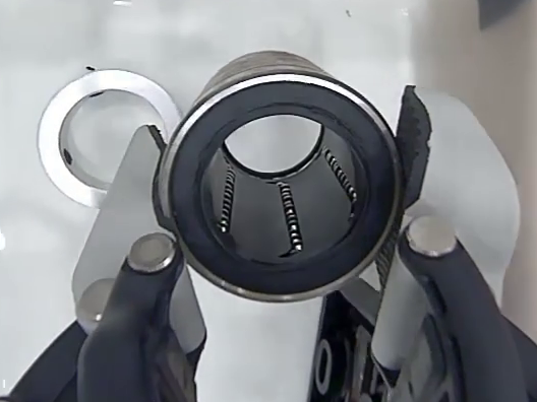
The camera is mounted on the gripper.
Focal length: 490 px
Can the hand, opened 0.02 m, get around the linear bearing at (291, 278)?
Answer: No
